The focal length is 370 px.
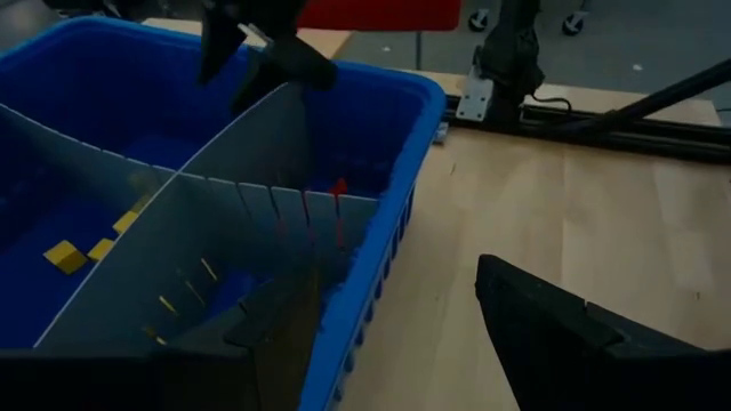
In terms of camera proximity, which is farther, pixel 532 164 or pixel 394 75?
pixel 532 164

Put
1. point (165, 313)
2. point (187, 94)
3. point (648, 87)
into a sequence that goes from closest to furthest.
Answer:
point (165, 313) → point (187, 94) → point (648, 87)

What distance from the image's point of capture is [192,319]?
416 millimetres

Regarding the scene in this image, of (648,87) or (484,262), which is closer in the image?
(484,262)

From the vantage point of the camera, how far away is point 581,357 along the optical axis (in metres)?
0.063

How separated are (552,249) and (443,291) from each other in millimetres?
165

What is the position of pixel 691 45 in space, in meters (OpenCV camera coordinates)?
(1.877, -0.949, 2.121)

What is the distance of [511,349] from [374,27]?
1181 millimetres

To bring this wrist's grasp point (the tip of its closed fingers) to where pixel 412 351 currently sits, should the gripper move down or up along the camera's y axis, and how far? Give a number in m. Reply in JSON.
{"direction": "down", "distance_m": 0.146}

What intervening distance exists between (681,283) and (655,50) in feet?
7.641

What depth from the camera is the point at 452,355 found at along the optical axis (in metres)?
0.420

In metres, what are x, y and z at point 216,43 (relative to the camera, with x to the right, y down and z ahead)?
(-0.155, -0.168, 0.375)

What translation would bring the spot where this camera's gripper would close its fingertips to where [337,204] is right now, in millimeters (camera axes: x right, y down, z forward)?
(-38, -23, 231)

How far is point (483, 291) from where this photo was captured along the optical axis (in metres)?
0.103

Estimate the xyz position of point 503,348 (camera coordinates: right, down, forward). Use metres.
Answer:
(0.033, 0.035, 0.091)

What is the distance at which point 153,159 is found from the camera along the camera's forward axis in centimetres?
62.4

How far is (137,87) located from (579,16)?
2.549m

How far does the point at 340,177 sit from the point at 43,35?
0.440 m

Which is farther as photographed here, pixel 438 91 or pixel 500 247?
pixel 500 247

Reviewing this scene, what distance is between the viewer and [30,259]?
0.494 meters

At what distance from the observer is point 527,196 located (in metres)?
0.565

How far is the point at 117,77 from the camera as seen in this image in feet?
1.864

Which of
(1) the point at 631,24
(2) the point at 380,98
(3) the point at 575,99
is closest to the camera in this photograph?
(2) the point at 380,98

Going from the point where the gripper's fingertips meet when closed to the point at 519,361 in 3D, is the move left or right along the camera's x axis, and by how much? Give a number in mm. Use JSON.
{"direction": "right", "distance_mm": 24}

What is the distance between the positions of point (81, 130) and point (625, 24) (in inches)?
115.87

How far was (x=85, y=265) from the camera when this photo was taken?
0.489 m

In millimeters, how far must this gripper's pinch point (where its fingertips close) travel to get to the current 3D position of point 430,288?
387
